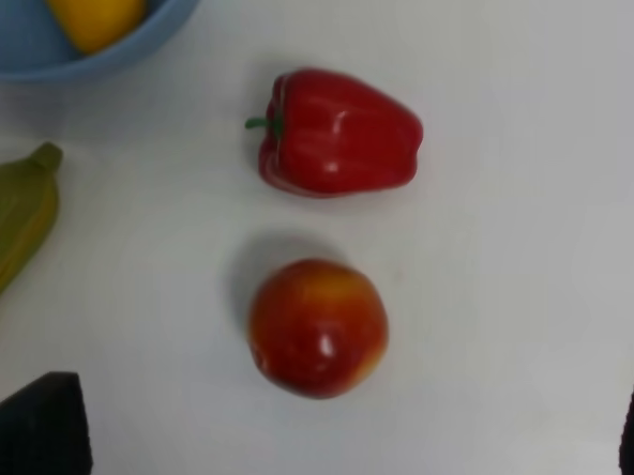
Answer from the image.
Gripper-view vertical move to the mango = up
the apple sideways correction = left 1.5 centimeters
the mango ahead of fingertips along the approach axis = 27.0 centimeters
